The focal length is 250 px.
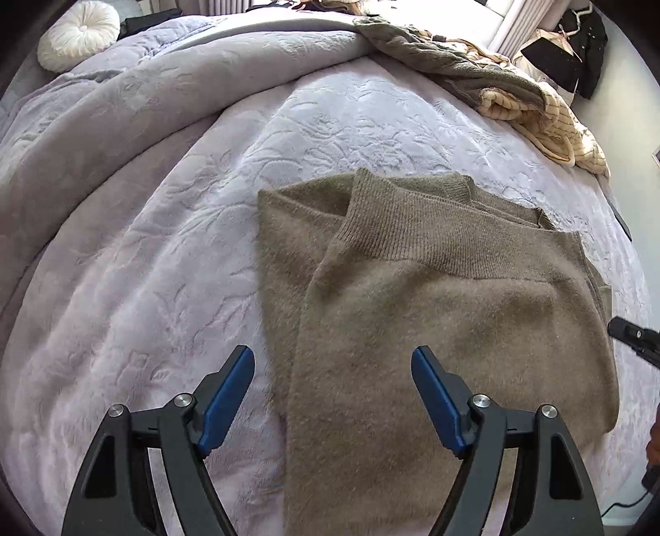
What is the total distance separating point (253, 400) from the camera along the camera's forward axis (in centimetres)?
14.3

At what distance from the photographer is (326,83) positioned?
28.0 centimetres

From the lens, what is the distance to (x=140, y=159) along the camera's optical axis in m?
0.19

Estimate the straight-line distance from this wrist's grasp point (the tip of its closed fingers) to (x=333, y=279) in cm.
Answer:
4.7

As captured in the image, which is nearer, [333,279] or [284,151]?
[333,279]

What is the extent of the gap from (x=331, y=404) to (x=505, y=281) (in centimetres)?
17.0

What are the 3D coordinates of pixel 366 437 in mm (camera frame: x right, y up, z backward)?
(21, -95, -135)

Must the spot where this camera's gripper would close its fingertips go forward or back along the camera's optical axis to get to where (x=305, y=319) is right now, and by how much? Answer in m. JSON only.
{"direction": "forward", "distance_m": 0.021}

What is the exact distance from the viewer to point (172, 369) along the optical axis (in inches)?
5.49

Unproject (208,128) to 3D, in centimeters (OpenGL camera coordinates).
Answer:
(-14.4, 18.1, -23.4)

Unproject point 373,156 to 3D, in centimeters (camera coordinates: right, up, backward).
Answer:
(4.2, 12.5, -22.9)

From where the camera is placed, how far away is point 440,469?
135 mm

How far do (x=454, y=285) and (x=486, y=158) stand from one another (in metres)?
0.22

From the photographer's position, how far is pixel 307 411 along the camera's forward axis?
132mm

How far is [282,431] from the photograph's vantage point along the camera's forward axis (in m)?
0.14

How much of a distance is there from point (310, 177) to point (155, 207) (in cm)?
14.1

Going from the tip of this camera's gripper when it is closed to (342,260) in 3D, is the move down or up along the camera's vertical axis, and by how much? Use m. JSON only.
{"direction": "up", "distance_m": 0.049}

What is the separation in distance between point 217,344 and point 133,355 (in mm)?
68

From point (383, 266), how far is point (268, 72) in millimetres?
299

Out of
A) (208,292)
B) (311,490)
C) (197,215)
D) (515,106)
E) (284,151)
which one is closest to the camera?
(311,490)

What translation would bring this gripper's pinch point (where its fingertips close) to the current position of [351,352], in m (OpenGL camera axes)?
(0.012, -0.007, -0.017)

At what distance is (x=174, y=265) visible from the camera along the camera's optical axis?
162 millimetres

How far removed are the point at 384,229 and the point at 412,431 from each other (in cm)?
14.5

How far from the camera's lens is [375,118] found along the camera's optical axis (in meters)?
0.26

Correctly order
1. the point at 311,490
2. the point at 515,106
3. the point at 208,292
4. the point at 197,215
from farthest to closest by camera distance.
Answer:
the point at 515,106 → the point at 197,215 → the point at 208,292 → the point at 311,490

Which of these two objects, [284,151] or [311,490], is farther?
[284,151]
